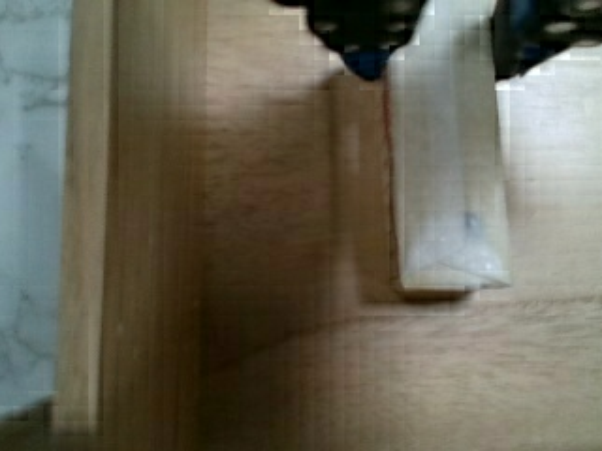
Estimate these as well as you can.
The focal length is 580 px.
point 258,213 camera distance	191 mm.
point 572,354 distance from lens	183 mm.
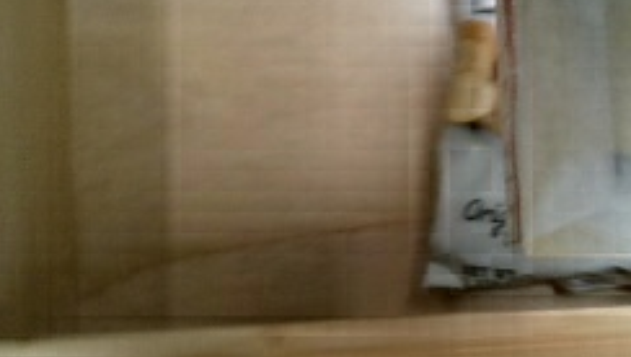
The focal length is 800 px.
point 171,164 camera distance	385 mm.
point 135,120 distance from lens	387 mm.
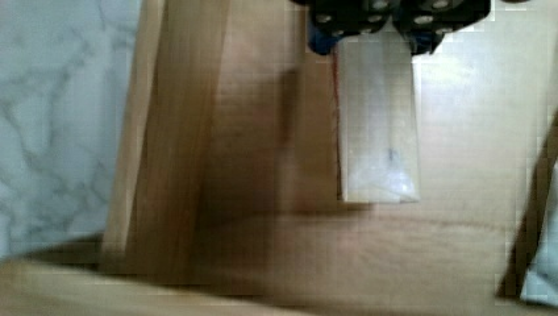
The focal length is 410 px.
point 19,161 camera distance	261 mm.
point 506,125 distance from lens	211 mm.
